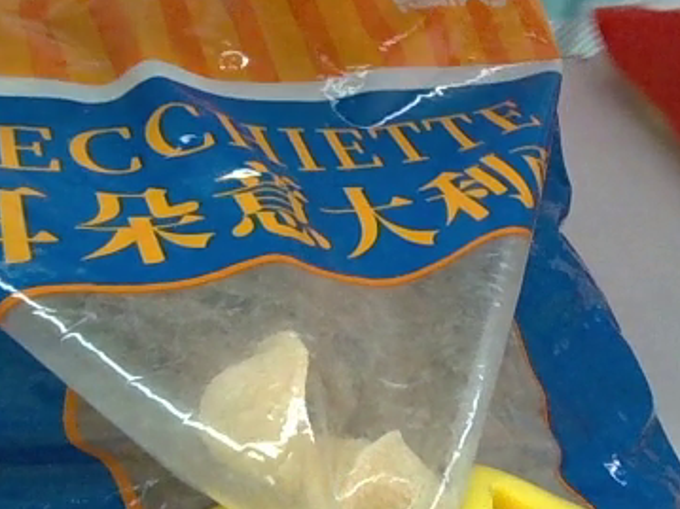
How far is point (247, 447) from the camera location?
3.17 inches

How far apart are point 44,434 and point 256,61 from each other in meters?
0.076

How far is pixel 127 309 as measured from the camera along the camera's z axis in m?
0.093

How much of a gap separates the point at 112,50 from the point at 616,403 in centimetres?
10.9

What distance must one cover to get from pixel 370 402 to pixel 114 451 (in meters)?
0.034

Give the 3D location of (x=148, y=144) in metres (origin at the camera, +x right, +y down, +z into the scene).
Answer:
(-0.029, -0.017, 0.117)

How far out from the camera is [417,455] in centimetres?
8.6

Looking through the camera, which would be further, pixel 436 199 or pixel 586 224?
pixel 586 224

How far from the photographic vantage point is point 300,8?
0.149 metres

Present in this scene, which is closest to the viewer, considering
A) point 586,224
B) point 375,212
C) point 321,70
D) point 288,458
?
point 288,458

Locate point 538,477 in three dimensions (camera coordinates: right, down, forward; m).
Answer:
(0.031, 0.035, 0.115)

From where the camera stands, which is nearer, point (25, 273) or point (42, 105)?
point (25, 273)

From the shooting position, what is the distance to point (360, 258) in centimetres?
11.2

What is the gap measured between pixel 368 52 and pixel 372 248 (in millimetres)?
52

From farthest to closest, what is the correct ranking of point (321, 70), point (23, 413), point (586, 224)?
point (586, 224)
point (321, 70)
point (23, 413)

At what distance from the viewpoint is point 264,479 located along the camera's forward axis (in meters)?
0.078

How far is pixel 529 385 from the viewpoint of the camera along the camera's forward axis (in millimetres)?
126

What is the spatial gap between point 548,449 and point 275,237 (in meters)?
0.056

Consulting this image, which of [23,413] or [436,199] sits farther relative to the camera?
[436,199]

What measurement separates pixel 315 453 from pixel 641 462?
2.77 inches

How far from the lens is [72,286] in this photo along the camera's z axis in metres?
0.093

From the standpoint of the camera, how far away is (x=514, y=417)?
0.391 feet

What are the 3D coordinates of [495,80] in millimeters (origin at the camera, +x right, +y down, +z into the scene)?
(31, -35, 146)
